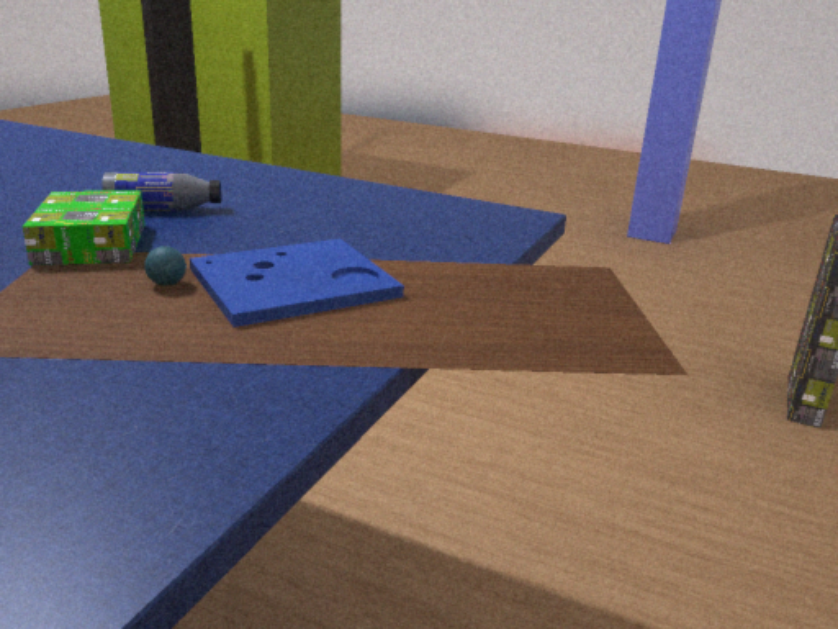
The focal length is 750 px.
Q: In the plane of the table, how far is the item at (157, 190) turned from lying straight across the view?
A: 10 degrees
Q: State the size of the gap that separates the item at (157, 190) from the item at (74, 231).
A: 4 centimetres
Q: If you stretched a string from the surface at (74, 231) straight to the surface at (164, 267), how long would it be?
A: 13 centimetres
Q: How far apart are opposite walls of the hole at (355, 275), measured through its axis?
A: 5 centimetres
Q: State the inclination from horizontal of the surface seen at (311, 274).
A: 0 degrees
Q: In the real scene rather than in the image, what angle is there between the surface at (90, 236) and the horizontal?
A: 90 degrees
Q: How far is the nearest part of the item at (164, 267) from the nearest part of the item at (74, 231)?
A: 6 centimetres
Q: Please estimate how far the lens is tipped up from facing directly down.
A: 66 degrees
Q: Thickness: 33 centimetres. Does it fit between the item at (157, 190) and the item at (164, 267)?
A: no
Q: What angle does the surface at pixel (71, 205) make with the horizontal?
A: 0 degrees
